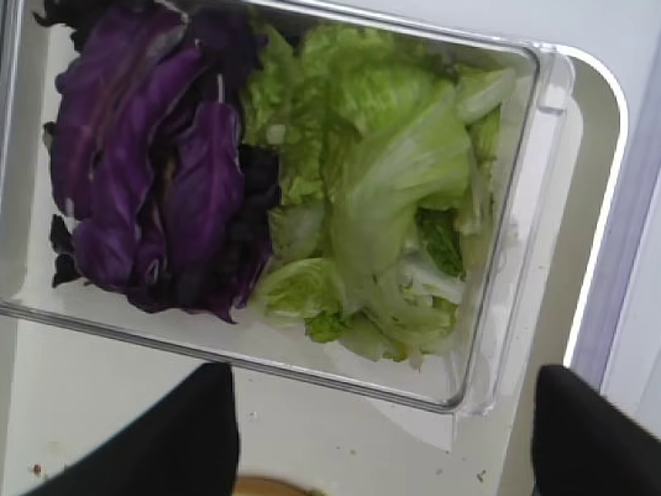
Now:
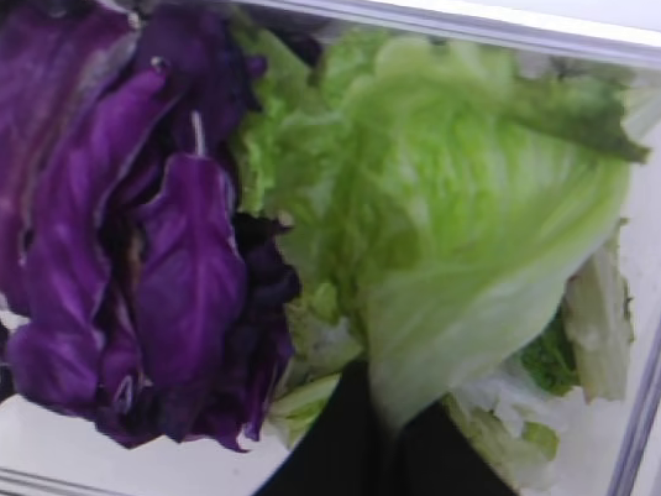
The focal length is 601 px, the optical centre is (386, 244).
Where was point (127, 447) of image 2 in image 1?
[150, 312]
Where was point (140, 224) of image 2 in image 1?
[175, 149]
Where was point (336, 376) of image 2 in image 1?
[302, 260]
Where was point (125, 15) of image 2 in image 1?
[179, 13]
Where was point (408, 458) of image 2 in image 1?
on the gripper
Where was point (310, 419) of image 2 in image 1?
[282, 295]
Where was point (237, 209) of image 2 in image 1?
[241, 141]
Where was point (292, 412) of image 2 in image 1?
[269, 289]
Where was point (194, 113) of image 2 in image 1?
[219, 75]
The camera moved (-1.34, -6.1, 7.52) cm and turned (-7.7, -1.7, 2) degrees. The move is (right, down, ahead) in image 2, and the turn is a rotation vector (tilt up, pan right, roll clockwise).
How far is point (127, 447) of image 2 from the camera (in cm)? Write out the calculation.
Match in image 1: (150, 312)
Lens distortion: small
Corrected for the turn = (150, 312) rotated by (7.7, 1.7, -2) degrees = (173, 238)
Parallax in y = 238 − 447 = -209 px
Pixels from centre = 238 − 244 = -6 px
Depth = (focal length × move down − pixels from centre × move ahead) ÷ parallax = (601 × (-6.1) − (-6) × 7.52) ÷ (-209) = (-3666.1 − (-45.12)) ÷ (-209) = -3620.98 ÷ (-209) = 17.3 cm
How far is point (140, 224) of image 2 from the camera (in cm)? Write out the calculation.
Match in image 1: (175, 149)
Lens distortion: small
Corrected for the turn = (175, 149) rotated by (7.7, 1.7, -2) degrees = (184, 73)
Parallax in y = 73 − 224 = -151 px
Pixels from centre = 73 − 244 = -171 px
Depth = (focal length × move down − pixels from centre × move ahead) ÷ parallax = (601 × (-6.1) − (-171) × 7.52) ÷ (-151) = (-3666.1 − (-1285.92)) ÷ (-151) = -2380.18 ÷ (-151) = 15.8 cm
